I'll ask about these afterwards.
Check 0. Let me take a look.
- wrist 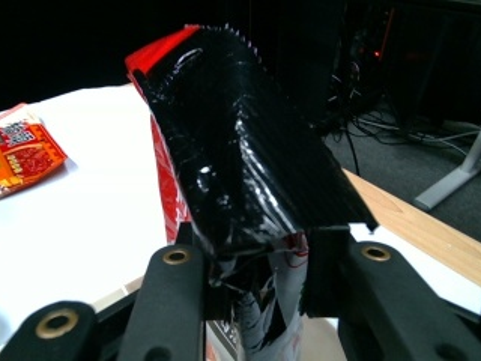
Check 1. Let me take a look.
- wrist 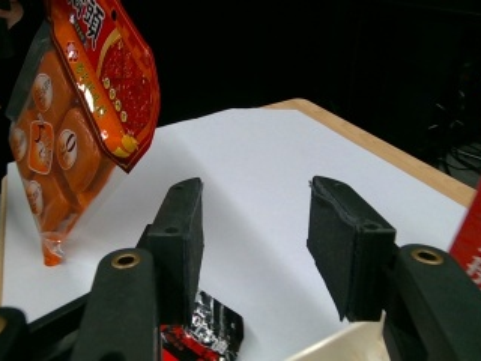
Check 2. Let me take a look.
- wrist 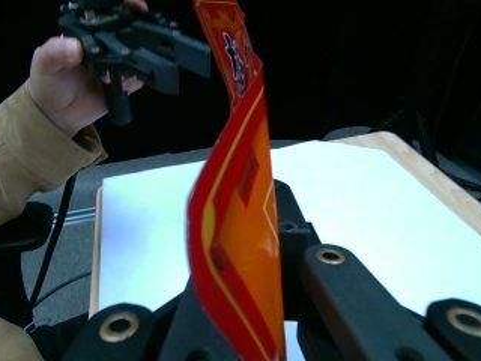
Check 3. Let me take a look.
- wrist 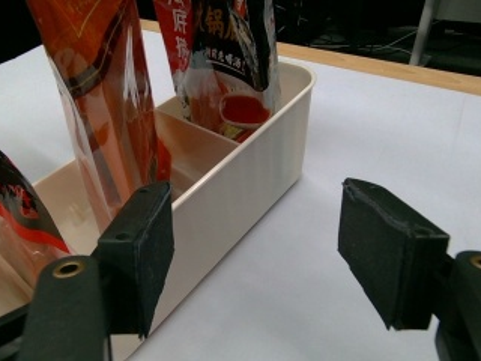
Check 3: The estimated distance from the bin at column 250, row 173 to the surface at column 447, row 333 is 5.7 inches.
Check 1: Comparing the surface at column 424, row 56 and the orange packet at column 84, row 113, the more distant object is the surface at column 424, row 56.
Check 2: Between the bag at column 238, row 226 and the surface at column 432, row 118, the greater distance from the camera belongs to the surface at column 432, row 118.
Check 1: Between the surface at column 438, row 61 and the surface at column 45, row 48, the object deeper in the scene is the surface at column 438, row 61.
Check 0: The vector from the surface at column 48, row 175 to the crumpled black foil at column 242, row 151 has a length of 15.5 inches.
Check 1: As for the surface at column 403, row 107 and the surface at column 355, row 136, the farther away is the surface at column 403, row 107.
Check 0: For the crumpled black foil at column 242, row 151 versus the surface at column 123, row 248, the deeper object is the surface at column 123, row 248.
